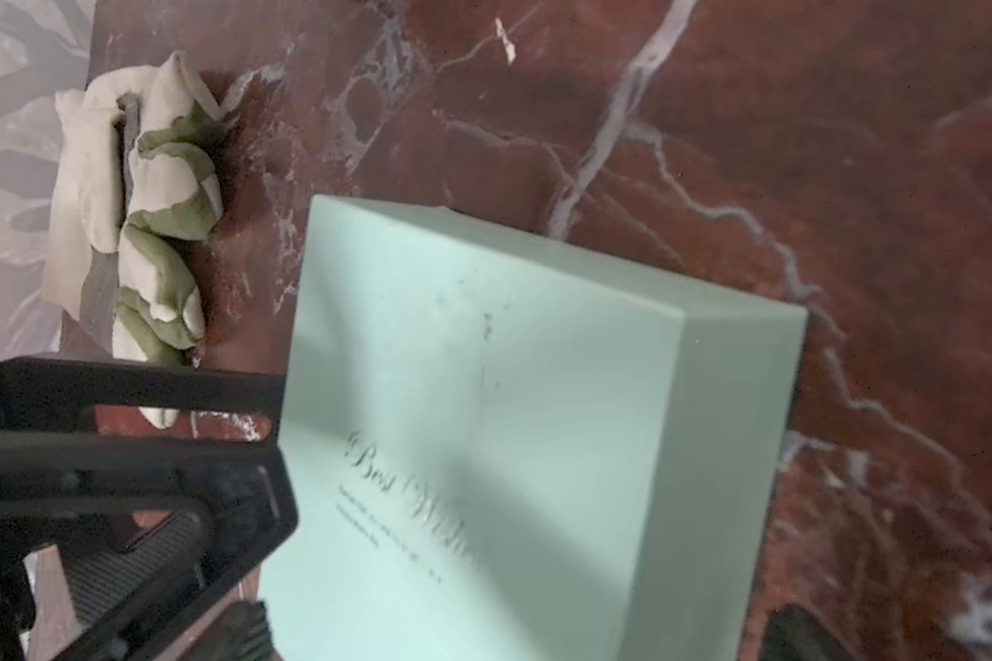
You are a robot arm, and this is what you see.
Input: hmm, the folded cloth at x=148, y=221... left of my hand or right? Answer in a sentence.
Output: From the hand's current position, the folded cloth at x=148, y=221 is to the left.
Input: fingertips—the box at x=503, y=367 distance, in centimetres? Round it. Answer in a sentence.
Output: The gap from the gripper tips to the box at x=503, y=367 is around 3 centimetres.
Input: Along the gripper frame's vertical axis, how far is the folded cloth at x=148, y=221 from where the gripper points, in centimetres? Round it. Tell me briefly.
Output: Move 4 centimetres down.
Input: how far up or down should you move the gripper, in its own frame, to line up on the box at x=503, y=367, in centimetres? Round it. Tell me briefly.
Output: Move 3 centimetres up.
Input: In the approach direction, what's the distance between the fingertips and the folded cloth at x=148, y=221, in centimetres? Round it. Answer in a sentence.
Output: Along the gripper's pointing direction, the folded cloth at x=148, y=221 lies ahead of the fingertips by 21 centimetres.
